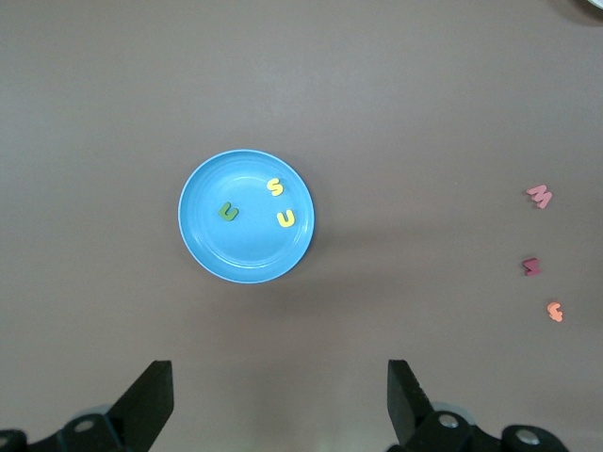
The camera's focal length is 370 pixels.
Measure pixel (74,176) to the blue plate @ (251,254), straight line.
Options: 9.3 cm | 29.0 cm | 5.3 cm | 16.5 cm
29.0 cm
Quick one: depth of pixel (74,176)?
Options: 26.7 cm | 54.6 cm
54.6 cm
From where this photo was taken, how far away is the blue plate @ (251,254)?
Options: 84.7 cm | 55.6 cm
55.6 cm
